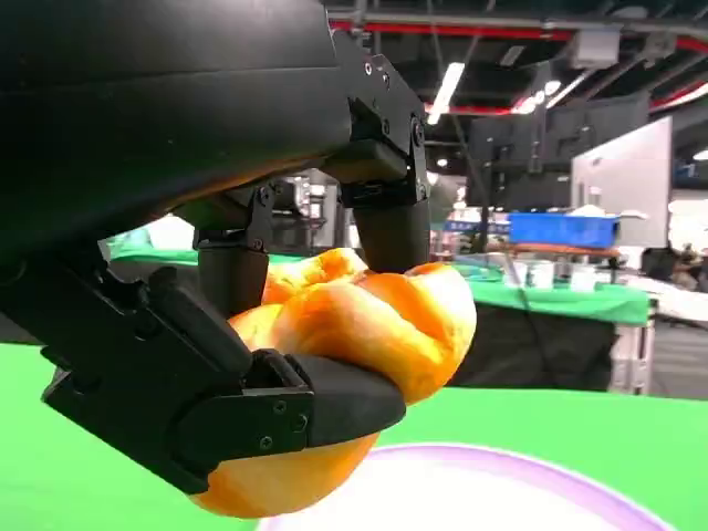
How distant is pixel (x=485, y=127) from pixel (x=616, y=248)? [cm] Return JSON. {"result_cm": 140.7}
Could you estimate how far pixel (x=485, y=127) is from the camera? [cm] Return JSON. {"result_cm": 238.9}
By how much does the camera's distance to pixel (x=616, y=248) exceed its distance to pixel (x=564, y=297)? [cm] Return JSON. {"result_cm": 26.3}
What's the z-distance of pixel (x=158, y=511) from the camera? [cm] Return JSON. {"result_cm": 23.2}
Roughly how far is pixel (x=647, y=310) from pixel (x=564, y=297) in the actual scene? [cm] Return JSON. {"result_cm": 17.3}
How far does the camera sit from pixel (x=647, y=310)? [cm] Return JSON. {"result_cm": 90.2}
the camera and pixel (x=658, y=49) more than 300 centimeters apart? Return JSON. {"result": true}
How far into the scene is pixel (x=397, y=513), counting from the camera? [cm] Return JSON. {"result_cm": 23.9}
